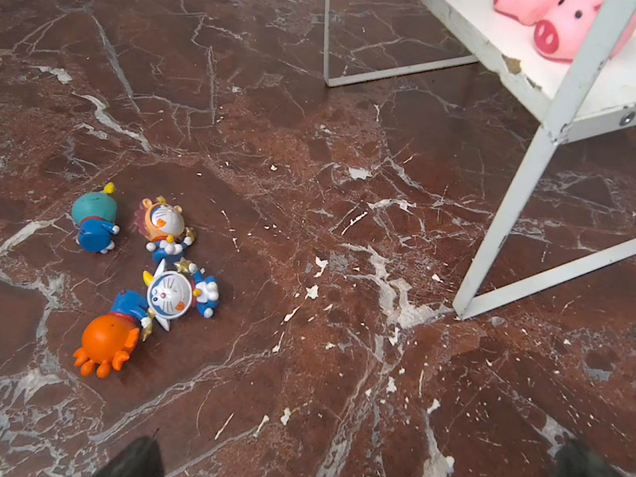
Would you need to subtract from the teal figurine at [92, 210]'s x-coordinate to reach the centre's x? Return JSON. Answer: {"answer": "no"}
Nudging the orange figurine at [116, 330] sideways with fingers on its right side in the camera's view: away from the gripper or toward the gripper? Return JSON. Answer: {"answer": "away from the gripper"}
